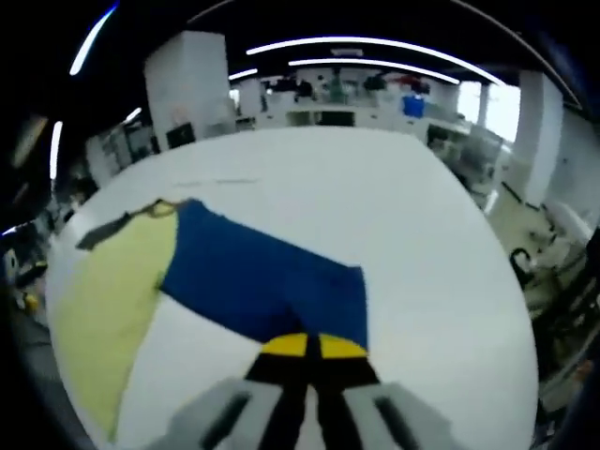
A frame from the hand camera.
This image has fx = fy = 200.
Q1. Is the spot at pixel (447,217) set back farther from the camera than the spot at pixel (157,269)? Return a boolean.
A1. True

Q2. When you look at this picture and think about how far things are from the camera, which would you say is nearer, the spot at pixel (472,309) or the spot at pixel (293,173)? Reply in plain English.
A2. The spot at pixel (472,309), it seems.

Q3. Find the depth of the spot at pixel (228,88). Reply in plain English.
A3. The spot at pixel (228,88) sits about 240.1 cm away.

